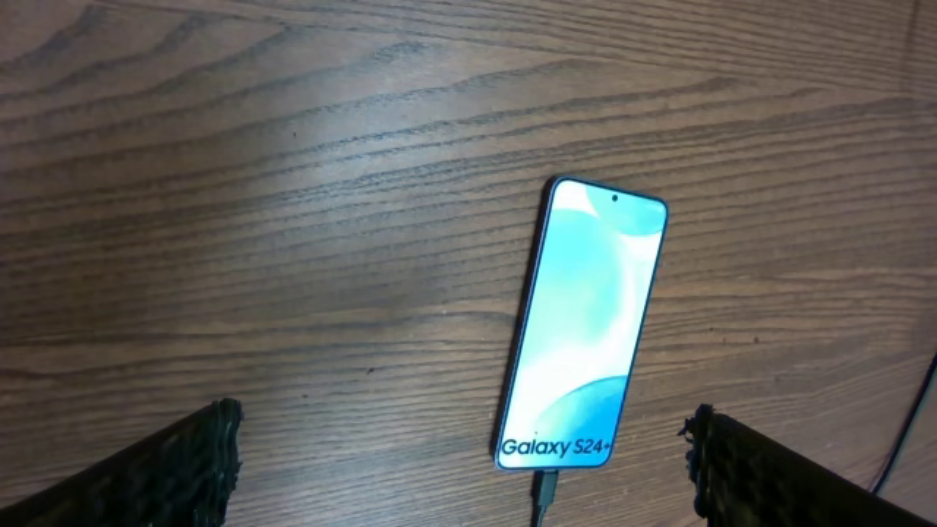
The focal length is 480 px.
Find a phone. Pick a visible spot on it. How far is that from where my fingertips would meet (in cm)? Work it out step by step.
Where the fingertips would meet: at (464, 433), depth ≈ 9.5 cm
Phone: at (603, 221), depth ≈ 24.6 cm
Forward = object depth − fingertip depth = 24.6 − 9.5 = 15.1 cm
Right of the fingertips ≈ 7.0 cm
Down from the fingertips ≈ -5.6 cm
Total distance = √(forward² + right² + down²) = √(15.1² + 7.0² + (-5.6)²) = 17.6 cm
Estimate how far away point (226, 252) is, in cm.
19.5
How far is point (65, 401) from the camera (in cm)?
18.4
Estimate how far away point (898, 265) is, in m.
0.359
